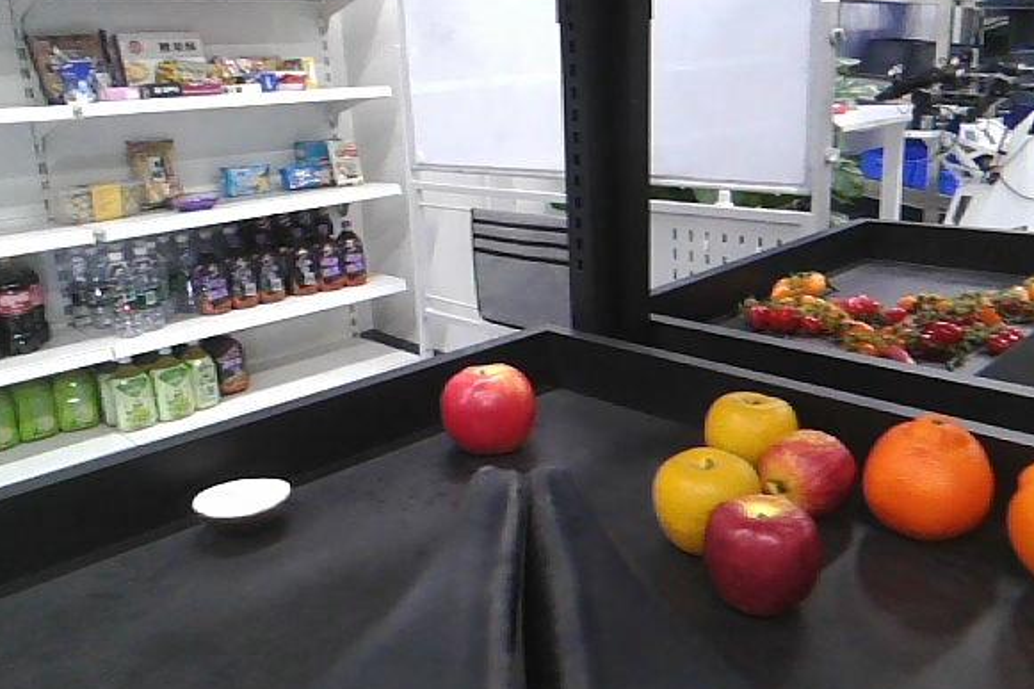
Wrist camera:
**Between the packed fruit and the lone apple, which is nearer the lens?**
the packed fruit

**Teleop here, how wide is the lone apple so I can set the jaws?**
about 0.092 meters

